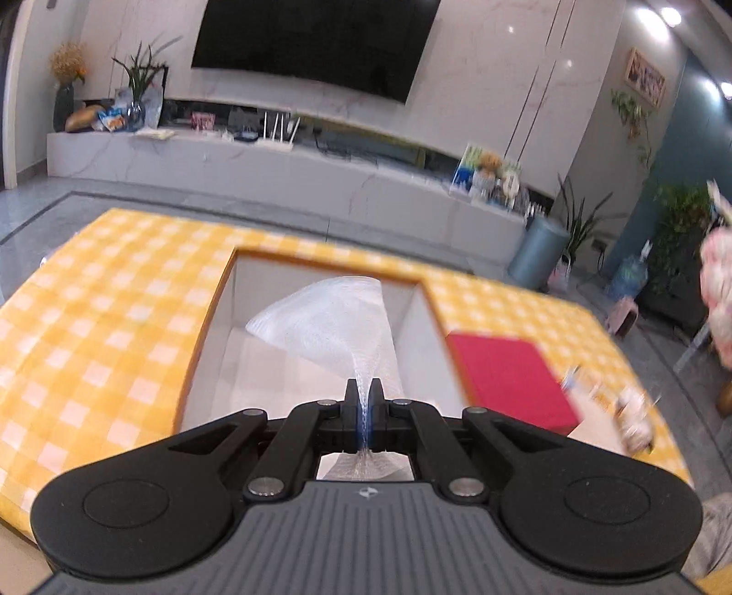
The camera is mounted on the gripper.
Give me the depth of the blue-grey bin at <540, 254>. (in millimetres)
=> 1695
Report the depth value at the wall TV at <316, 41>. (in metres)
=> 1.313
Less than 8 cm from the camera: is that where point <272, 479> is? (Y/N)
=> Y
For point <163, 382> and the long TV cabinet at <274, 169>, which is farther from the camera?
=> long TV cabinet at <274, 169>
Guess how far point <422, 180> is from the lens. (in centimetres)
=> 177.6
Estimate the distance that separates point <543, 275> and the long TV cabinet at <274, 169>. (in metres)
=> 1.557
